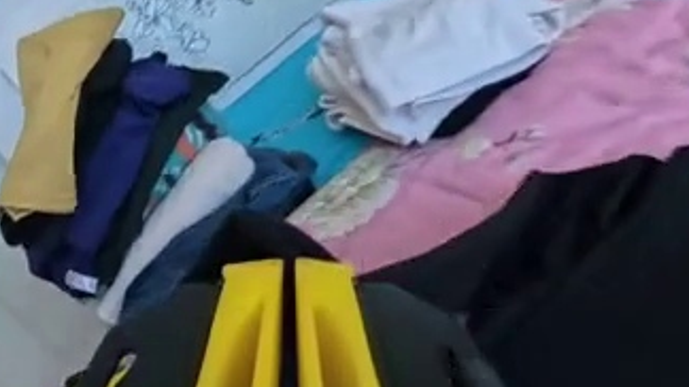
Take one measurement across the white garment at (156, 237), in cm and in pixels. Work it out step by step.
Real size ≈ 30.1 cm
Endpoints: (108, 288), (242, 148)
Size in the image = √((242 - 108)² + (288 - 148)²) = 194 px
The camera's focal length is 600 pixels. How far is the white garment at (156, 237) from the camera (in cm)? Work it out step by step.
Distance = focal length · real size / size in the image = 600 · 30.1 / 194 = 93.1 cm
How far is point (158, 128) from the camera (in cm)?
86.9
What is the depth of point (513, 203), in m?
0.62
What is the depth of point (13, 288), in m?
1.50
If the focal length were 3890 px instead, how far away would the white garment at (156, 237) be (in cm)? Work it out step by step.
Distance = focal length · real size / size in the image = 3890 · 30.1 / 194 = 603.6 cm
